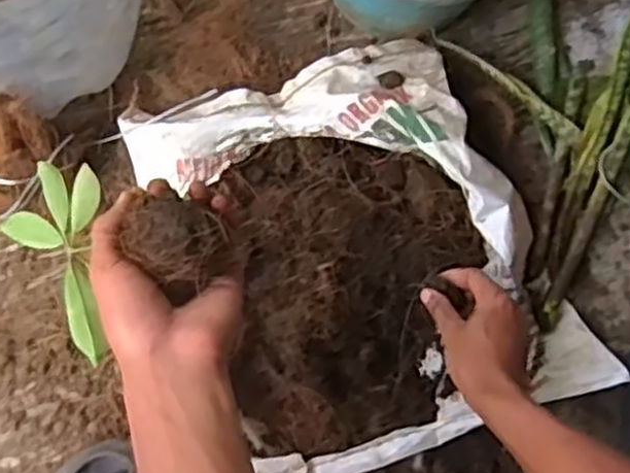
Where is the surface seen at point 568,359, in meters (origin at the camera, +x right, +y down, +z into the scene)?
(0.230, 0.110, 0.726)

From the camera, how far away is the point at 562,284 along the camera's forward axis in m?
0.776

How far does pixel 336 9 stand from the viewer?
860 millimetres

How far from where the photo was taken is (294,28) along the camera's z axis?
33.58 inches

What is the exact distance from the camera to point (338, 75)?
77.9 centimetres

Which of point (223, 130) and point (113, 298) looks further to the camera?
point (223, 130)

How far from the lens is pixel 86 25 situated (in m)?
0.715

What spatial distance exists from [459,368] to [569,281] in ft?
0.676

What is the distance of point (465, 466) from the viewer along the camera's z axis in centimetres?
71.2

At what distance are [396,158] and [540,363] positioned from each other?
0.770 ft

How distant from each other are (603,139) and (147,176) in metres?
0.462

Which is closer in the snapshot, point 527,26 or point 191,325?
point 191,325

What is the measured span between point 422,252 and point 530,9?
311 mm

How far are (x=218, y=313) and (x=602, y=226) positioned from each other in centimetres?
50.1

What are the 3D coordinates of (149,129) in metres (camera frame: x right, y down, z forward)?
(-0.164, -0.106, 0.764)

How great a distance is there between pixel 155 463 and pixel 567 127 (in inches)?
22.67

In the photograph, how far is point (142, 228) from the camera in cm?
44.9

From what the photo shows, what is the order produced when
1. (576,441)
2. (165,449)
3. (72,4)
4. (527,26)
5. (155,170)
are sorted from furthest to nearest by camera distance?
(527,26) → (155,170) → (72,4) → (576,441) → (165,449)

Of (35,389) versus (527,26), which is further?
(527,26)

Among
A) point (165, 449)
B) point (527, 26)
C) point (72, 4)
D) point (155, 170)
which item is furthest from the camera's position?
point (527, 26)

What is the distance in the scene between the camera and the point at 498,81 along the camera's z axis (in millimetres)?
807

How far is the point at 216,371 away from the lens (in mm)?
412

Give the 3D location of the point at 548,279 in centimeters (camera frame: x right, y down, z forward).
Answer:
(22.7, 4.1, 77.3)
